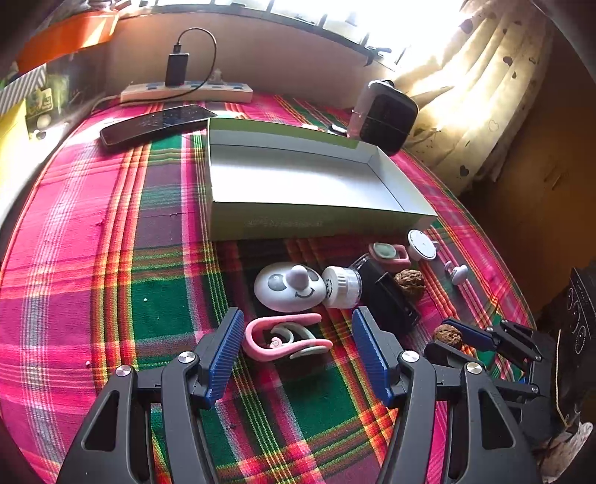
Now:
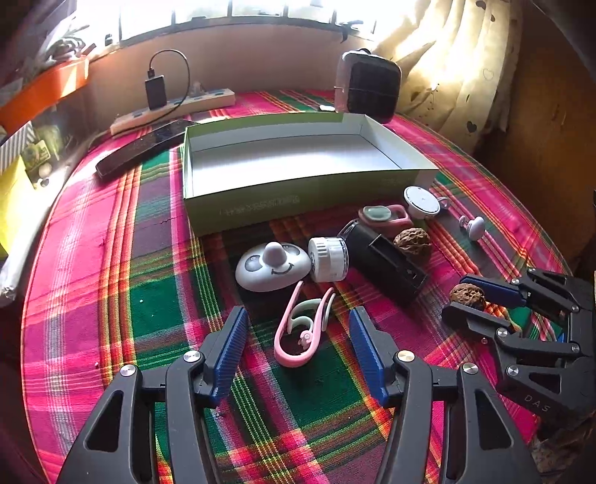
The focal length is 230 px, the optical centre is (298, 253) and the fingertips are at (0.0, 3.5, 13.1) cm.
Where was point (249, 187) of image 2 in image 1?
[277, 204]
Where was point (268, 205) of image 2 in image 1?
[290, 224]
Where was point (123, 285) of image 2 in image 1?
[124, 277]
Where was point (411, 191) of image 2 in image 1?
[414, 235]
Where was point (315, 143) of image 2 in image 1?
[327, 165]
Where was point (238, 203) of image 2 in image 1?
[264, 217]
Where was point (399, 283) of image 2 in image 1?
[397, 318]
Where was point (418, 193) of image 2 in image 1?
[419, 238]
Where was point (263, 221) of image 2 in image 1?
[279, 238]
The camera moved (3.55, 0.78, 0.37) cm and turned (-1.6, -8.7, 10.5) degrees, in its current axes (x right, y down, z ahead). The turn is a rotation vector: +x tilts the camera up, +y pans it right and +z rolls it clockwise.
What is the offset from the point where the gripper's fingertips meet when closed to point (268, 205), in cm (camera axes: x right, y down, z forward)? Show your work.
Same point in image 1: (290, 224)
Lens distortion: small
Without the rotation = (290, 224) rotated by (1.6, 8.7, -10.5) degrees = (319, 216)
Shift in x = 319 − 268 = 51 px
Pixels from centre = 319 − 298 = 21 px
Depth = (focal length × move right − pixels from centre × move ahead) ÷ shift = (230 × 3.55 − 21 × 0.37) ÷ 51 = (816.5 − 7.77) ÷ 51 = 808.73 ÷ 51 = 15.9 cm
Right of the camera = (x − centre x) × depth ÷ focal length = (268 − 298) × 15.9 ÷ 230 = -2.1 cm
Down from the camera = (y − centre y) × depth ÷ focal length = (205 − 253) × 15.9 ÷ 230 = -3.3 cm
Offset = (right, down, depth) − fingertips = (-2.1, -3.3, 15.9) − (0.0, 3.5, 13.1) = (-2.1, -6.8, 2.8) cm
Between the fingers? no
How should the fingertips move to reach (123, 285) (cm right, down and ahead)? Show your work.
Same point in image 1: (124, 277)
Lens distortion: too large to triangulate
Depth ≈ 12.6 cm
Right of the camera ≈ -12.2 cm
Down from the camera ≈ 2.2 cm
Offset = (right, down, depth) − fingertips = (-12.2, 2.2, 12.6) − (0.0, 3.5, 13.1) = (-12.2, -1.3, -0.5) cm
Between the fingers? no
